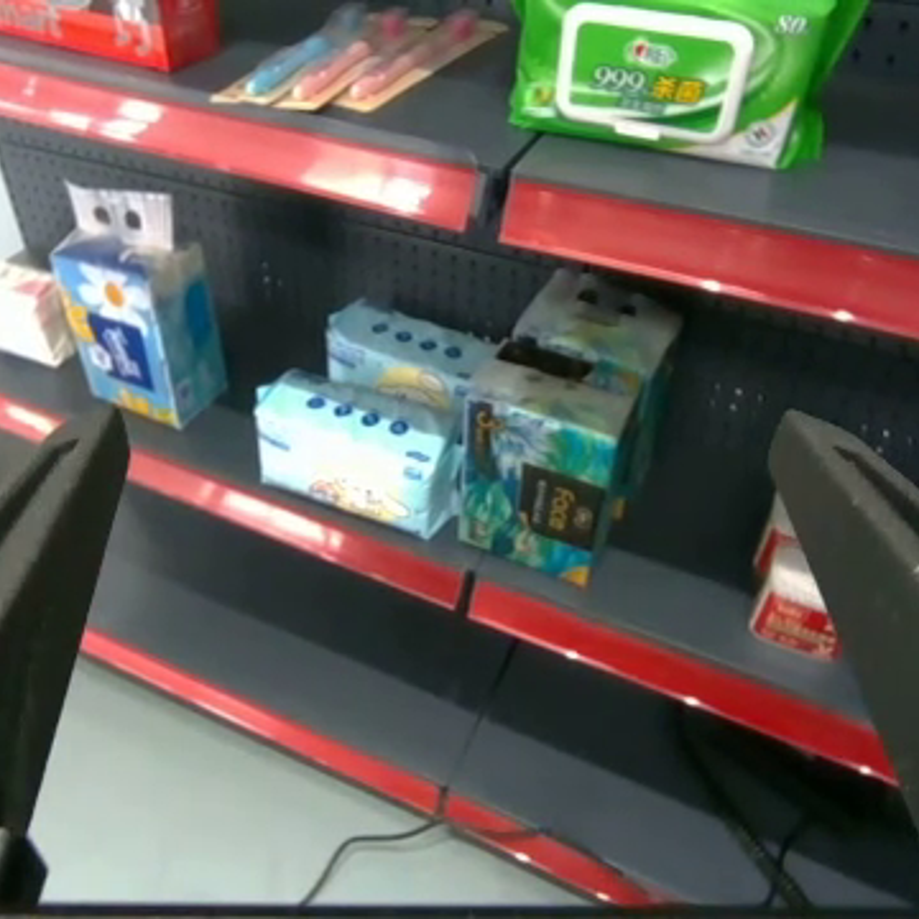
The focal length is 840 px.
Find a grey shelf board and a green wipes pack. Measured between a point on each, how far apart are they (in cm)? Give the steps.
Grey shelf board: at (440, 123), depth ≈ 58.3 cm
Green wipes pack: at (667, 75), depth ≈ 51.4 cm
Gap in the image plane ≈ 13.7 cm
Depth gap = 58.3 − 51.4 = 6.9 cm
Total distance = √(gap in the image plane² + depth gap²) = √(13.7² + 6.9²) = 15.3 cm
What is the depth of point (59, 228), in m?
1.10
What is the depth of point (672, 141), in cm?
54.2
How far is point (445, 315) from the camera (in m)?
0.95
